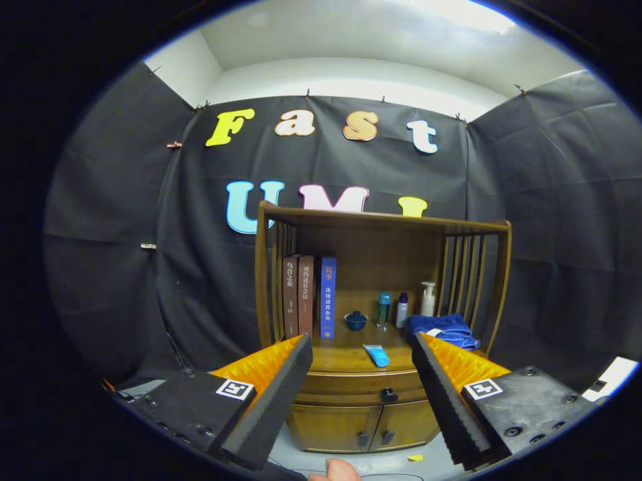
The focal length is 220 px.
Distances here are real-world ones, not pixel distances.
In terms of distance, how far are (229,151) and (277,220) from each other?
92.3 cm

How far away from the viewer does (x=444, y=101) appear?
3.700 feet

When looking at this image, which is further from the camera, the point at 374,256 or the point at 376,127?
the point at 376,127

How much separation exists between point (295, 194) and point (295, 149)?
30.5cm

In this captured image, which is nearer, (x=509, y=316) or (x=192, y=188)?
(x=509, y=316)

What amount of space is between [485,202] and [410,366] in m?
1.108

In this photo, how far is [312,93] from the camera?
1.159m

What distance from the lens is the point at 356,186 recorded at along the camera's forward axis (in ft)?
3.613

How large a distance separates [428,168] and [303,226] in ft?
2.882

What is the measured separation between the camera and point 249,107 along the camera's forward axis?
1.135 m

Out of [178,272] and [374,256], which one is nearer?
[374,256]

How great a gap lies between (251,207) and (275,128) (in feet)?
1.845

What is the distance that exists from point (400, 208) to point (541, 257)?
2.507 feet

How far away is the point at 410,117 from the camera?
112.1cm

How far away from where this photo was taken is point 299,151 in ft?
3.673

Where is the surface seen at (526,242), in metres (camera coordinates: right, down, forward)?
(0.905, -0.001, 0.658)

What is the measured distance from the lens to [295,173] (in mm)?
1114

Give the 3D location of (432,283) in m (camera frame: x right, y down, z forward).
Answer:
(0.345, 0.156, 0.610)

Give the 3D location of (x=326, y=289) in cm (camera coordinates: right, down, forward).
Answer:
(1.2, 15.1, 57.7)

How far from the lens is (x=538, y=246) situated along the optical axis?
58.3 cm

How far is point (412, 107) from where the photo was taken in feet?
3.699
